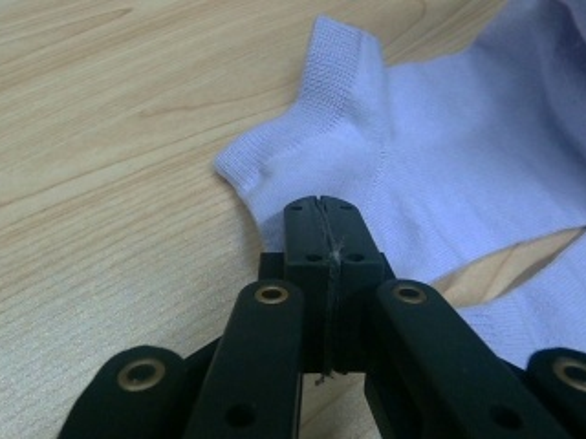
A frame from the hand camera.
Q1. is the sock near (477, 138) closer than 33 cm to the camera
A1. Yep.

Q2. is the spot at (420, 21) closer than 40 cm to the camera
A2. Yep.

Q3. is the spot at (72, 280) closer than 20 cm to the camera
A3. Yep.

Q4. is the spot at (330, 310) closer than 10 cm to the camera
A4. Yep.

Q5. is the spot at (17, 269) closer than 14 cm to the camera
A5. Yep.

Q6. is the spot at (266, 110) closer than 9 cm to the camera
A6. Nope.

